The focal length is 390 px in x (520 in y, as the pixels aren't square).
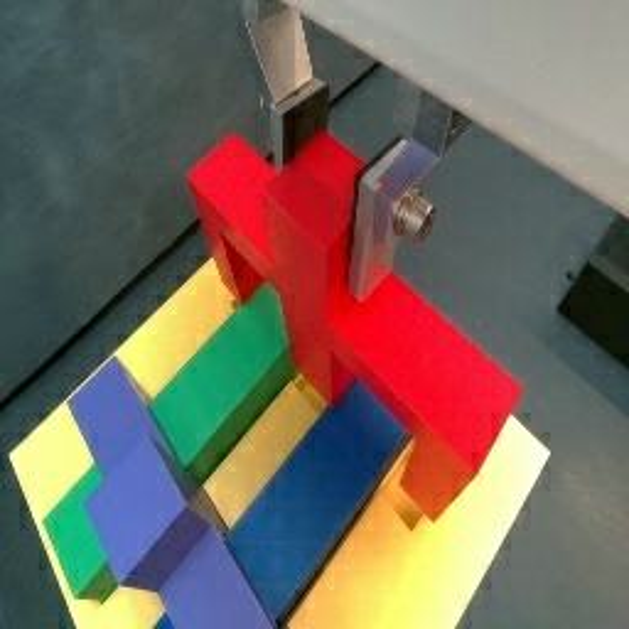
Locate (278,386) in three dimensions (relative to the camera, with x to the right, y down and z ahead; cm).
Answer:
(-1.8, 3.3, 24.1)

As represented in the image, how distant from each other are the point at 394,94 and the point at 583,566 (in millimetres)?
372

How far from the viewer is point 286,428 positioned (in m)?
0.232

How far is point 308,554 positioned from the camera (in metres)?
0.179

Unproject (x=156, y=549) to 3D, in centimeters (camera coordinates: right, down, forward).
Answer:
(-5.7, 6.5, 14.3)

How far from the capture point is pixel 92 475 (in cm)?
19.8

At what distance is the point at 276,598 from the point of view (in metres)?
0.172

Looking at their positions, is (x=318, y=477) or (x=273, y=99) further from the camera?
(x=318, y=477)

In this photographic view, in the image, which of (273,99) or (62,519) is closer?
(273,99)

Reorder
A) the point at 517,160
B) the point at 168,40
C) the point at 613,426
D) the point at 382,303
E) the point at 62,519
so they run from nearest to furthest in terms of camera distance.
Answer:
the point at 382,303, the point at 62,519, the point at 613,426, the point at 168,40, the point at 517,160

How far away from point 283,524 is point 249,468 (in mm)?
46

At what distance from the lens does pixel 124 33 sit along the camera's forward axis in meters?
0.325

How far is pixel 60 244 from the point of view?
31.5 cm

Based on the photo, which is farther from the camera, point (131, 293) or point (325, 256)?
point (131, 293)

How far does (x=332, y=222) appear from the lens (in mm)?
122

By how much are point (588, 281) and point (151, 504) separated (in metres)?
0.304

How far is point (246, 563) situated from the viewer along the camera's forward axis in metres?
0.179

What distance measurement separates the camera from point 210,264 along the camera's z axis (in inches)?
11.23

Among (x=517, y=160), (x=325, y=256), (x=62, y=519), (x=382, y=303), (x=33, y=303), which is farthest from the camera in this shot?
(x=517, y=160)

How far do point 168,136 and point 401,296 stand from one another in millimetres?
283

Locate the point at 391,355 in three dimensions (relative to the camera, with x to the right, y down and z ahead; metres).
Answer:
(0.030, 0.010, 0.138)

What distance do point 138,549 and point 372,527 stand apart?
119mm

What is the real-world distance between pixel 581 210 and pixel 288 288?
1.082 ft
